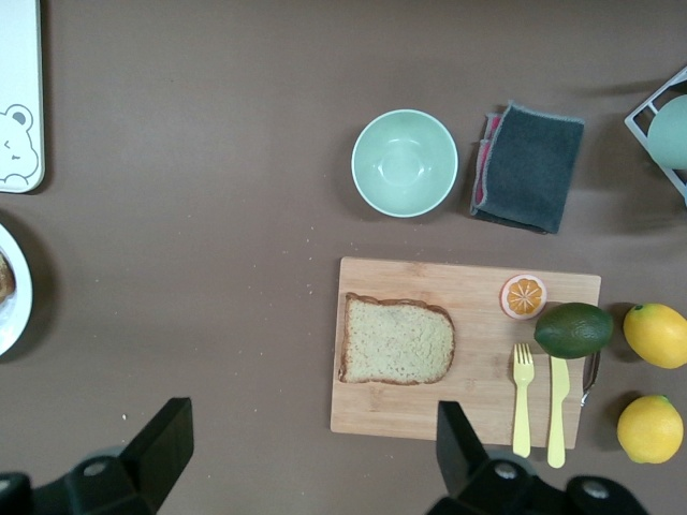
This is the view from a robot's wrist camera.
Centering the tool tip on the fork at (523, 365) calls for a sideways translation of twenty-four centimetres right.
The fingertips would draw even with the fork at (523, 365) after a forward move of thirty-five centimetres.
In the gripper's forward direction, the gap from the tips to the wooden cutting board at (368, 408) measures thirty-seven centimetres.
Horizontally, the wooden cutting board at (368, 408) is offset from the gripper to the right.
